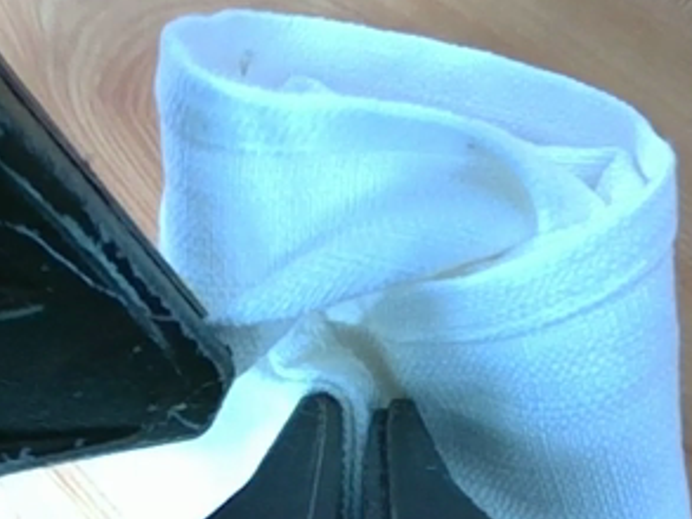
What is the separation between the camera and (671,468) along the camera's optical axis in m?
0.141

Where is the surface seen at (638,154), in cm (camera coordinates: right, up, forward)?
(3.9, 1.4, 13.7)

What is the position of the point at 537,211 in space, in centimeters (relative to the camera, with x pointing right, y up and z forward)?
(2.5, 0.6, 13.2)

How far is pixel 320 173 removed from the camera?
5.16 inches

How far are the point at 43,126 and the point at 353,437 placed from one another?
0.190ft

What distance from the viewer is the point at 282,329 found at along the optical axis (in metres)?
0.136

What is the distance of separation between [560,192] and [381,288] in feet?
0.087

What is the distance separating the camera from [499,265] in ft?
0.429

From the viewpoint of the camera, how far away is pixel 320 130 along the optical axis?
0.131m

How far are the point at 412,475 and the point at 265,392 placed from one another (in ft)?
0.116

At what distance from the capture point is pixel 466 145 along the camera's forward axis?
13.3 centimetres

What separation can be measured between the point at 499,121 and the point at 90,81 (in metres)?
0.088

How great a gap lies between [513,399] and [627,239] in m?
0.026

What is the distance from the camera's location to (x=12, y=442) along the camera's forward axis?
0.366ft

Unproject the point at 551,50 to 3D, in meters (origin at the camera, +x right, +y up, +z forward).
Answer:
(0.033, 0.033, 0.163)

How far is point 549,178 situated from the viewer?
0.438ft

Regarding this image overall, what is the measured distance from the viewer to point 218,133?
13.0 centimetres

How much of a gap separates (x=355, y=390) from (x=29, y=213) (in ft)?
0.193
